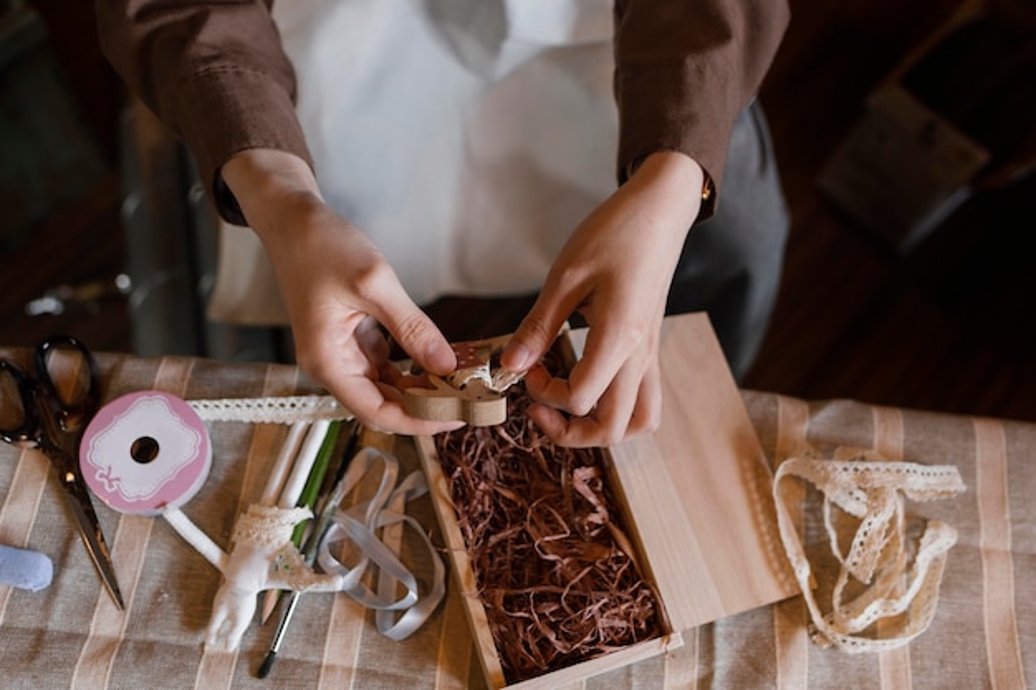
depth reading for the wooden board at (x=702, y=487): 786 mm
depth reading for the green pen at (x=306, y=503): 776 mm
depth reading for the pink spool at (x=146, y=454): 780 mm
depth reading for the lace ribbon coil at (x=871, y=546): 781 mm
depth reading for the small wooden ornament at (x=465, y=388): 720 mm
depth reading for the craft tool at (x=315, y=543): 771 mm
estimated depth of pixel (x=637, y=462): 780 mm
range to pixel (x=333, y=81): 900 mm
